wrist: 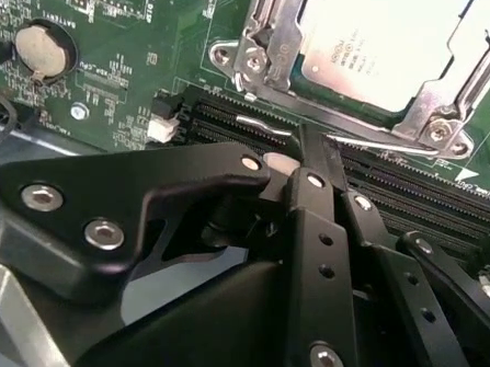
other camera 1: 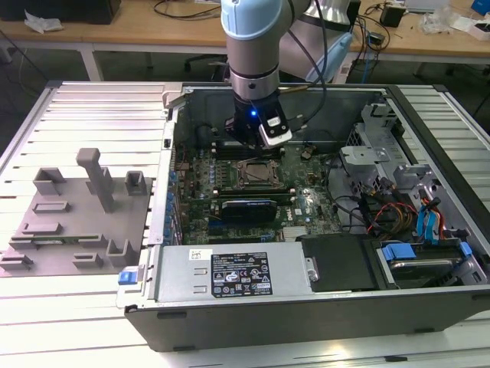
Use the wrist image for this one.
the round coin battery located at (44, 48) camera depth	169 mm
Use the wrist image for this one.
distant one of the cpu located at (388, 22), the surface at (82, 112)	the surface at (82, 112)
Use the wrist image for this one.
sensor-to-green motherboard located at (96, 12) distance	162 mm
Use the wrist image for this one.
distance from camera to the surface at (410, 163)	167 mm
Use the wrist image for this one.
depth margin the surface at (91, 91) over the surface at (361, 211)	67 mm
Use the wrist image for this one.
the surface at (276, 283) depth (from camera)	84 mm
